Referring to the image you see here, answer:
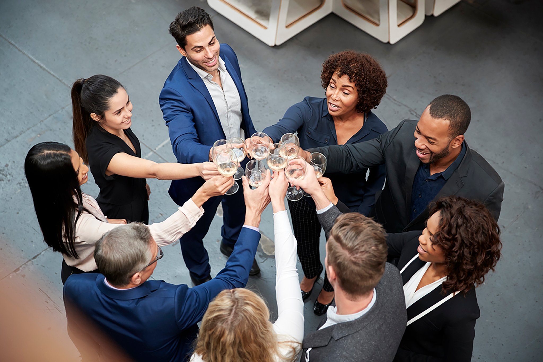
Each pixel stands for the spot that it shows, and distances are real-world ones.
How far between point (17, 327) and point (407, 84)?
4.22m

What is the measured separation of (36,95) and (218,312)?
3.95m

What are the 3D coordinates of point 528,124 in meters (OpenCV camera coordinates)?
(2.59, -0.57, 4.61)

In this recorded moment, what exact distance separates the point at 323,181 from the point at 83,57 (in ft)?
12.1

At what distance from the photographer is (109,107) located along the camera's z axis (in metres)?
2.52

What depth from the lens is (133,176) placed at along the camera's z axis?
2.55 metres

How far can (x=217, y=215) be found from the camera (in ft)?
12.9

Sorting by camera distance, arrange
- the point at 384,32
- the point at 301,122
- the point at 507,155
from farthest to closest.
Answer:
the point at 384,32 → the point at 507,155 → the point at 301,122

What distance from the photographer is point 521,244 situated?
3764 millimetres

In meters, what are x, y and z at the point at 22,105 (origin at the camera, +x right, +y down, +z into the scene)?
(-2.49, -0.76, 4.58)

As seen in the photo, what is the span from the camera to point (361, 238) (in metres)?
1.77

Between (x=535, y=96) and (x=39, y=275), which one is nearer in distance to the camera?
(x=39, y=275)

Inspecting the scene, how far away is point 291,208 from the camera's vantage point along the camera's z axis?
123 inches

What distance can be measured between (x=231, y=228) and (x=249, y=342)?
186 cm

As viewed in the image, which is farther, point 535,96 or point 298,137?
point 535,96

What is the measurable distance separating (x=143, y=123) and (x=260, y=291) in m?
2.07

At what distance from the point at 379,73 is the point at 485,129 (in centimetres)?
235

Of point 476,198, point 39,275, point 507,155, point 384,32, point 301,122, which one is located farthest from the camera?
point 384,32

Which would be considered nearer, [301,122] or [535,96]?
[301,122]

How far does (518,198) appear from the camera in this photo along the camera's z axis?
406 cm

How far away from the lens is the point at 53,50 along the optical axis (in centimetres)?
505

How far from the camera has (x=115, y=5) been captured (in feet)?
18.2

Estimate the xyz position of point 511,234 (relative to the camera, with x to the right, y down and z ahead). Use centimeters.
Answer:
(201, 44, 382)
